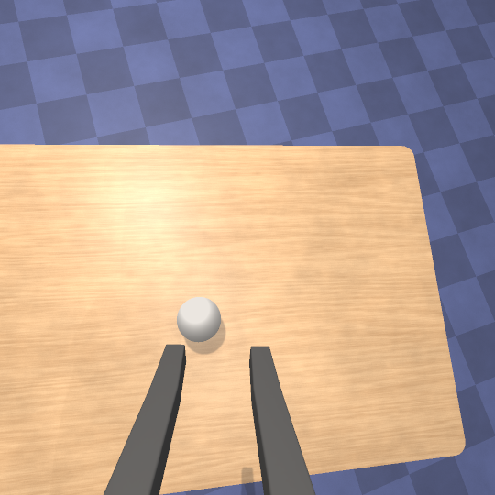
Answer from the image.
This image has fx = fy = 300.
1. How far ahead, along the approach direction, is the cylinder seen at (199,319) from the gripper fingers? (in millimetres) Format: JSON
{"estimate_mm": 133}
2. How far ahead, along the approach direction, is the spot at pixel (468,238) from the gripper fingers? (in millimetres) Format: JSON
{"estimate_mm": 247}
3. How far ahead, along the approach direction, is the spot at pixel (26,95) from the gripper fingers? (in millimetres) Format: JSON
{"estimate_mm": 305}
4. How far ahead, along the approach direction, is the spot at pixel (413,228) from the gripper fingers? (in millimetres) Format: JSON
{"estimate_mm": 247}
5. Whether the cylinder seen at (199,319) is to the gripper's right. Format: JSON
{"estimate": false}
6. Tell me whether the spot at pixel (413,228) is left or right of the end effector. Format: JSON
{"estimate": "right"}
